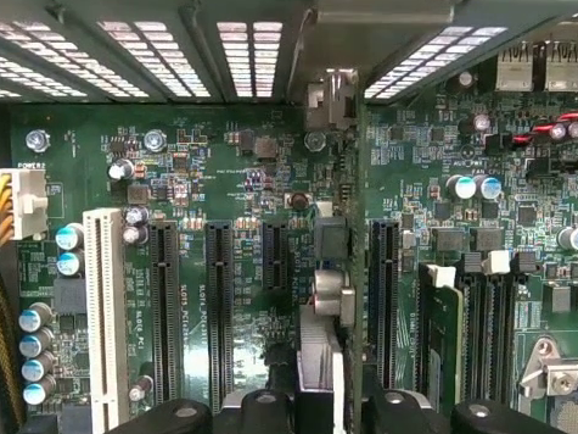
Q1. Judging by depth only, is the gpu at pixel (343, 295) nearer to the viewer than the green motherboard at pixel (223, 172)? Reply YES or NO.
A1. YES

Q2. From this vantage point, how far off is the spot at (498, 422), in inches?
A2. Roughly 3.8 inches.

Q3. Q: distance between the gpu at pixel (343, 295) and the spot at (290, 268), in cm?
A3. approx 5.4 centimeters

